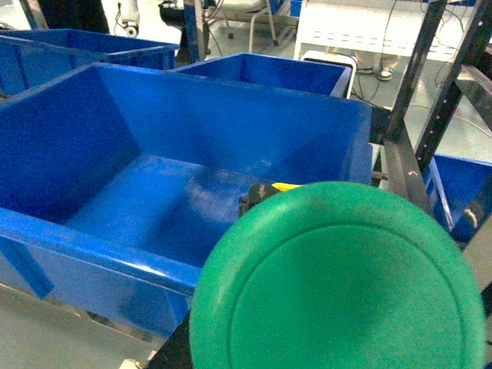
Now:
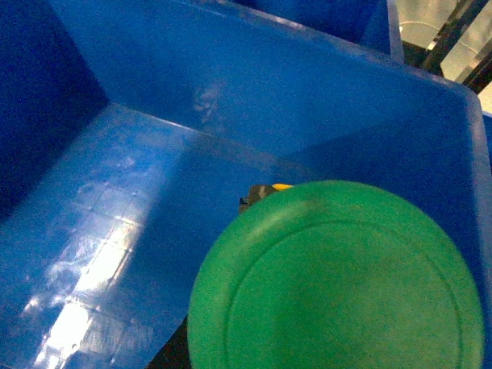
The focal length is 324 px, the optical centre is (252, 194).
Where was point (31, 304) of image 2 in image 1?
hidden
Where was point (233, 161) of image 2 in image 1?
[225, 182]
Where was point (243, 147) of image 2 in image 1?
[233, 174]
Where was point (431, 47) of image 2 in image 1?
[391, 108]
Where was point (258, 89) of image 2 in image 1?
[235, 127]
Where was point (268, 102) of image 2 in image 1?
[243, 135]
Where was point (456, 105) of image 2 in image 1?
[356, 115]
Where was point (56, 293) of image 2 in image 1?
hidden
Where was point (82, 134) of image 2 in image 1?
[121, 171]
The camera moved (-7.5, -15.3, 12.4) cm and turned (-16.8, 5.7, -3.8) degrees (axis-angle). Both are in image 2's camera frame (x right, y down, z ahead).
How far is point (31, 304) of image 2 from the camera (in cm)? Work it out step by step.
Match in image 1: hidden, so can't triangulate
Depth by eye ~ 29.9 cm
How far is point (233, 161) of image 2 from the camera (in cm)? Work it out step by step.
Match in image 1: (225, 182)
Lens distortion: small
Corrected for the turn = (225, 182) rotated by (16.8, -5.7, 3.8) degrees = (194, 79)
Disparity in y = 79 - 161 = -82 px
Pixels from centre = 79 - 194 = -115 px
Depth = (focal length * move down - pixels from centre * move ahead) / disparity = (324 * (-15.3) - (-115) * 12.4) / (-82) = (-4957.2 - (-1426)) / (-82) = -3531.2 / (-82) = 43.1 cm
